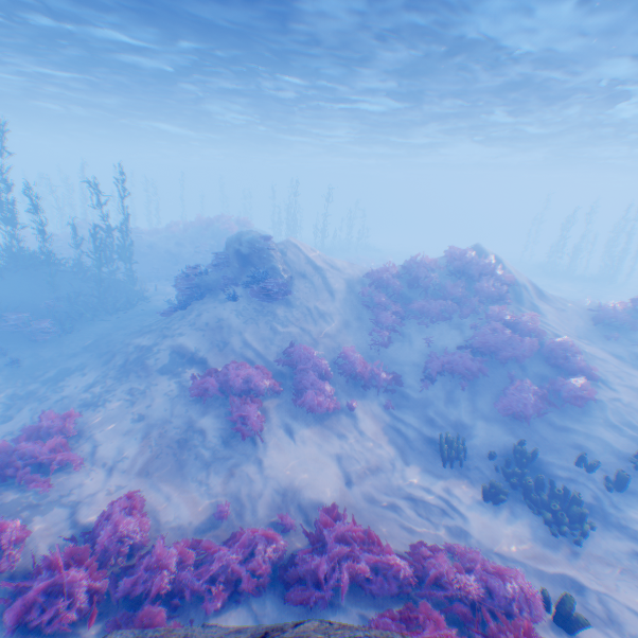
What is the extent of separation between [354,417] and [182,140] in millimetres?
48058

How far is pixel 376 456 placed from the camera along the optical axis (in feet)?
33.7

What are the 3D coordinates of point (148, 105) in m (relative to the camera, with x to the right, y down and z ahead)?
(-13.80, -17.28, 27.40)

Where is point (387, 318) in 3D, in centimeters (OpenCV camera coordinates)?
(288, -1, 1438)

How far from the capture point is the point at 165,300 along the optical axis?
2017 cm

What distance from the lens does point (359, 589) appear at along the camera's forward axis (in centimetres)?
602

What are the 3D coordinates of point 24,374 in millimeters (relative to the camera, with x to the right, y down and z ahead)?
(-11751, 2228, 13368)

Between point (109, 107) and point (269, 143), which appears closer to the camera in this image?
point (109, 107)

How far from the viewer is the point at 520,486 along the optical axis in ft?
31.4

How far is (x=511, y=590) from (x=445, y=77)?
69.7 ft

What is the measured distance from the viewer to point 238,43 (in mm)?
15209

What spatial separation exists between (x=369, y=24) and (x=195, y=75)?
38.4ft

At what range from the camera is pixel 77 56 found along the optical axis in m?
17.8

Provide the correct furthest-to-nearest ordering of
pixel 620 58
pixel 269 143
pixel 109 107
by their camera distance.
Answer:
pixel 269 143
pixel 109 107
pixel 620 58

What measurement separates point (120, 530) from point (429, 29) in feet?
59.9

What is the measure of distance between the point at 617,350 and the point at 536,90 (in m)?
14.8

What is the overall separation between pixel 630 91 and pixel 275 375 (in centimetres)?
2382

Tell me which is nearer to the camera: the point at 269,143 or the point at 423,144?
the point at 423,144

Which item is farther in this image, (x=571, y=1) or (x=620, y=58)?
(x=620, y=58)

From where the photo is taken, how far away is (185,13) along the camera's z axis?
12.8 metres

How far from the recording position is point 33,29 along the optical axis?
48.8ft

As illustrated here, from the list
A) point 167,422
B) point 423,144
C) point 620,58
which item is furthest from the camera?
point 423,144

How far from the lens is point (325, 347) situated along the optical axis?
12.8 metres
